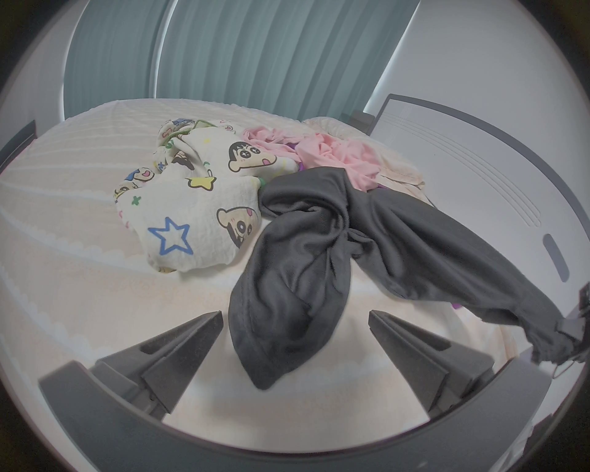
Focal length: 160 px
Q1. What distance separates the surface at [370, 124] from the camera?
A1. 96.5 cm.

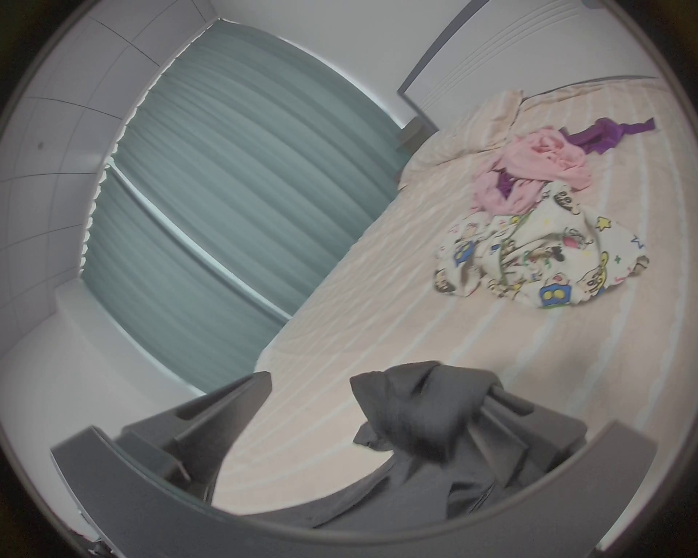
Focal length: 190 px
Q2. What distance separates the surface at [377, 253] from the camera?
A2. 72.3 cm.

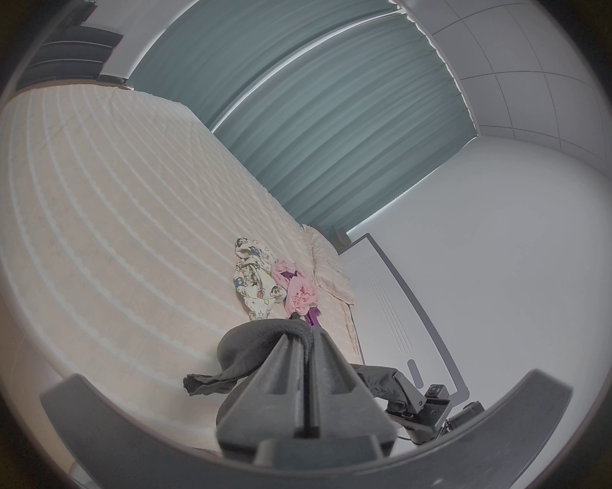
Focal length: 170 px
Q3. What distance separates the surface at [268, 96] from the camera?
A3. 118.2 cm.

